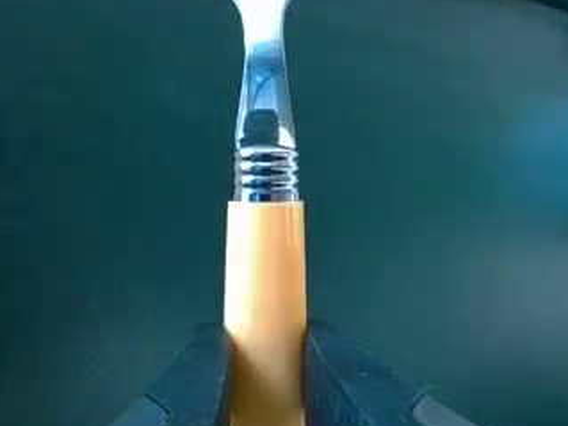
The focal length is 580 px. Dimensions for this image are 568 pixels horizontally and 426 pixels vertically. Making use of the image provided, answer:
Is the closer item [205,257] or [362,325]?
[205,257]

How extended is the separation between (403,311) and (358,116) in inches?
3.66

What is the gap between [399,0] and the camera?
0.977ft

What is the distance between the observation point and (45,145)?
7.33 inches

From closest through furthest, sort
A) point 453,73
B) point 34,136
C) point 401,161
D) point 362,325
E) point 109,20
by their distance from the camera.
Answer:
point 34,136, point 109,20, point 362,325, point 401,161, point 453,73

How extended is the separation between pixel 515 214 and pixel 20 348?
271 mm

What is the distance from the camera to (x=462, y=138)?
1.040ft

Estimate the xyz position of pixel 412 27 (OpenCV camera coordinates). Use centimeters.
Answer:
(6.2, -9.2, 30.2)

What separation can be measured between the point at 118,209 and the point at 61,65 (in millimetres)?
53

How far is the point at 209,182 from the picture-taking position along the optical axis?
22.2cm

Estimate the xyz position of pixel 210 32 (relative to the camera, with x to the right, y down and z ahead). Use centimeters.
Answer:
(-2.9, -7.1, 23.0)

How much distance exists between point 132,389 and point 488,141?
23.5cm

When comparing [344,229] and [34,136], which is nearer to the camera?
[34,136]

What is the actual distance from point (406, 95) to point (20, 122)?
18.5 centimetres

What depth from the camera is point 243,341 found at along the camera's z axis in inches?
3.76

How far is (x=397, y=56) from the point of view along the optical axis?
0.293 meters

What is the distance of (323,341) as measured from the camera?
95mm

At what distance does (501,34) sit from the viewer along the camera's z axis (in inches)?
13.60

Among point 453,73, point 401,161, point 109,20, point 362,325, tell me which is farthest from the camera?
point 453,73

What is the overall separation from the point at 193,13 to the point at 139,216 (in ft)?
0.274

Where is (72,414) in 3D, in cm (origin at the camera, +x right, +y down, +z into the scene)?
(-7.0, 6.7, 18.0)

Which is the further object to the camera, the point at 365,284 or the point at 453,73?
the point at 453,73

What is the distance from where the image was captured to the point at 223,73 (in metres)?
0.231
